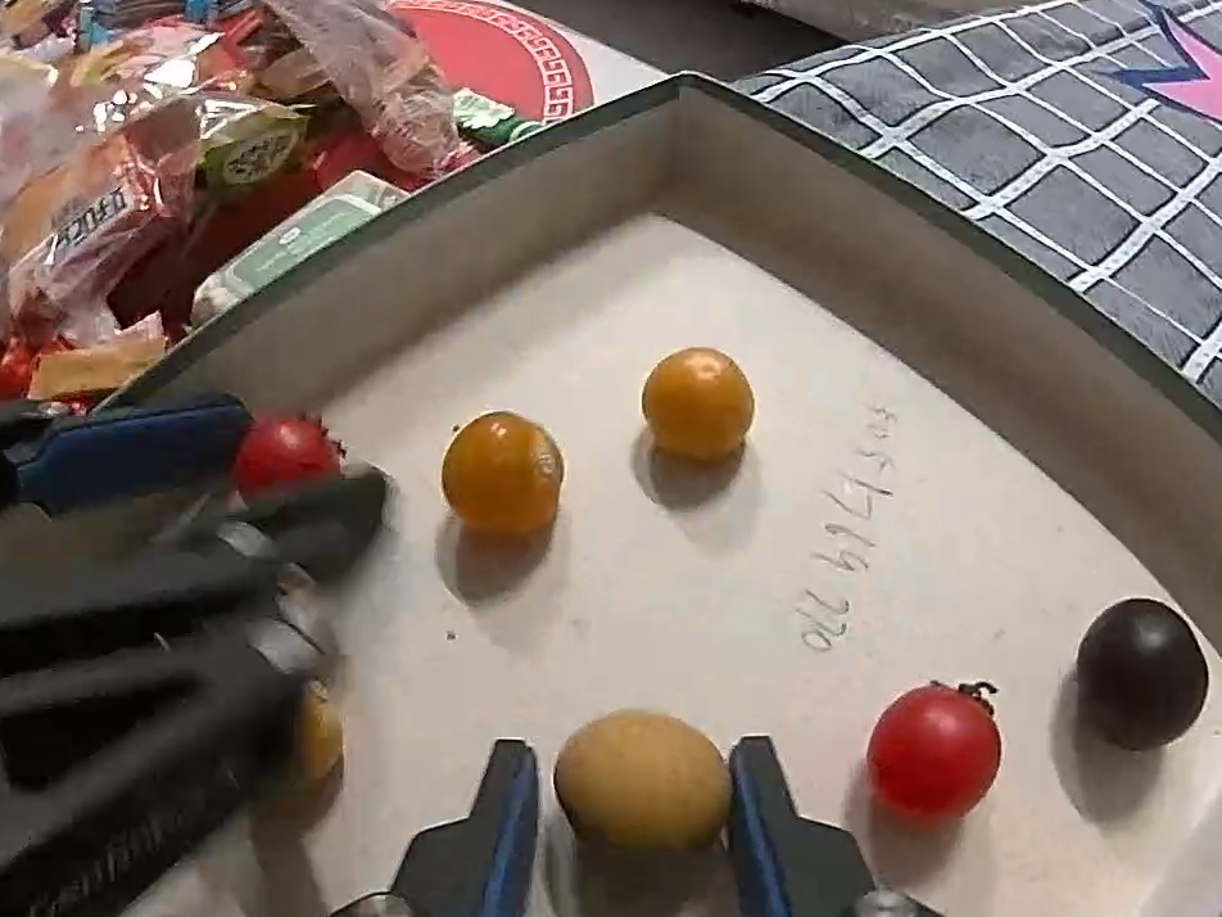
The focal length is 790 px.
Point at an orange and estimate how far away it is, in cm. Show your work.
Pixel: (501, 474)
Opposite edges: (502, 412), (502, 533)
Apparent span = 533 - 412 = 121 px
Physical span: about 2.2 cm
Distance = focal length * physical span / apparent span = 790 * 2.2 / 121 = 14.4 cm
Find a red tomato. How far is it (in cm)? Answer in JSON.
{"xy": [936, 746], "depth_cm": 11.2}
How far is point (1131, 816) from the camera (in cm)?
12.1
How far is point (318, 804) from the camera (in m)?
0.131
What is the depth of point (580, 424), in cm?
16.6
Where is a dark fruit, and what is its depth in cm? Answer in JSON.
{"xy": [1143, 677], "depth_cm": 11.5}
